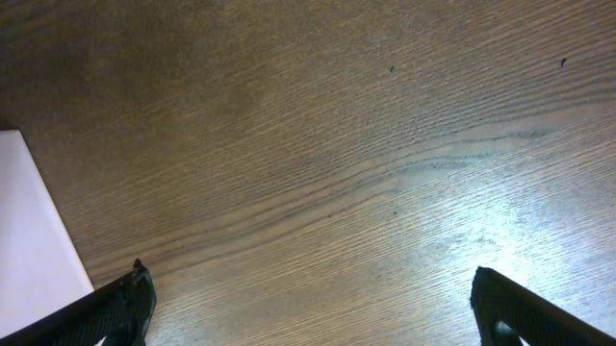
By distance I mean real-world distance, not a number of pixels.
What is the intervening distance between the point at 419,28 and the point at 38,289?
280 millimetres

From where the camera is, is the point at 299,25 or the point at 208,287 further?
the point at 208,287

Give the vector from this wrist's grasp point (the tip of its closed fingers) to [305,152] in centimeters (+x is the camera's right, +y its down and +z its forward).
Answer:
(0.0, -4.7, 9.9)

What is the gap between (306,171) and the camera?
0.646 feet

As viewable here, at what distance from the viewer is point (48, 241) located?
0.626ft

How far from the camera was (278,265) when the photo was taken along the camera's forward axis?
0.21 m

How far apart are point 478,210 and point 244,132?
0.524 feet

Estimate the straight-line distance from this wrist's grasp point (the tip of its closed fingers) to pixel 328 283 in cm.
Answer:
13.0

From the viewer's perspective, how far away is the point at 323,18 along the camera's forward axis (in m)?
0.18

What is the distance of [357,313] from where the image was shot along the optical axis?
223 mm

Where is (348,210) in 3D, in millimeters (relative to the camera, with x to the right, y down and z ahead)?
(28, 25, 204)

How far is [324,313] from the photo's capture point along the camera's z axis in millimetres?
223

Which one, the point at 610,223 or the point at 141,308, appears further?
the point at 610,223

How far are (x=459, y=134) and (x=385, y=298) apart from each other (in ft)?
0.40

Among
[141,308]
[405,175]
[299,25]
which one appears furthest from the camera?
[405,175]

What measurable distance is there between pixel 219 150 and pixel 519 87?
185 mm

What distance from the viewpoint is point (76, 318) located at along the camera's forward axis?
65 millimetres

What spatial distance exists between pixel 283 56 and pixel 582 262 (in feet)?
0.81

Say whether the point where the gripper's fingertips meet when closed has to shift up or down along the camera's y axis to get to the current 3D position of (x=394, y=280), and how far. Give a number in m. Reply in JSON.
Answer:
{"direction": "down", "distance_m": 0.041}

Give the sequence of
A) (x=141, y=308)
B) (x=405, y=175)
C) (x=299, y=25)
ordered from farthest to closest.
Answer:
(x=405, y=175) → (x=299, y=25) → (x=141, y=308)

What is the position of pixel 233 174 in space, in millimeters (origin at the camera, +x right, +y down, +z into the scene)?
(-45, 2, 197)

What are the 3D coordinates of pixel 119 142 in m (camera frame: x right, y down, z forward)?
(-0.114, -0.018, 0.191)

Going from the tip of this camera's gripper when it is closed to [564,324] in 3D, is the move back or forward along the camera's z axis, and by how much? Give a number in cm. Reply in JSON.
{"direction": "back", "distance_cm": 3.2}

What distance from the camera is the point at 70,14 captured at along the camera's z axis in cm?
17.3

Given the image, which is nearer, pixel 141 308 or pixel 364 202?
pixel 141 308

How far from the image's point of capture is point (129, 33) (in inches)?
6.92

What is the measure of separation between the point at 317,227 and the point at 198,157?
0.288ft
